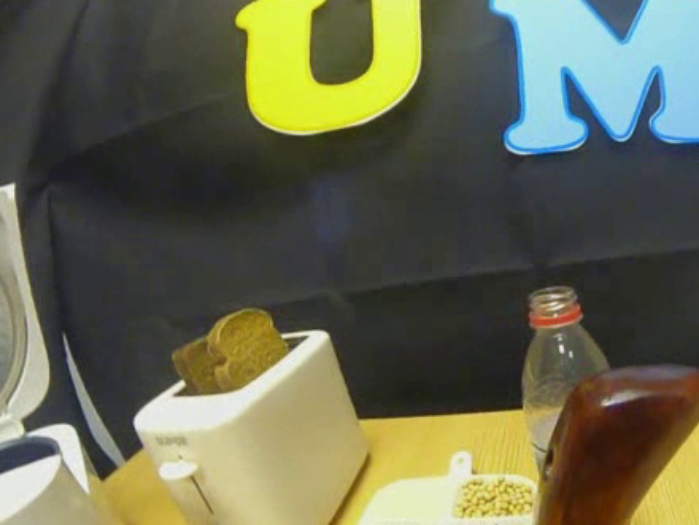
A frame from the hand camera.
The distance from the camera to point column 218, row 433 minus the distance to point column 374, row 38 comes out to -37 cm.
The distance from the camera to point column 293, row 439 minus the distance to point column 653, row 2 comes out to -16 cm.
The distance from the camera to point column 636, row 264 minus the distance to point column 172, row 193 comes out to -23 cm.
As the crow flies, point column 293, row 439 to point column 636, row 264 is 51 cm.
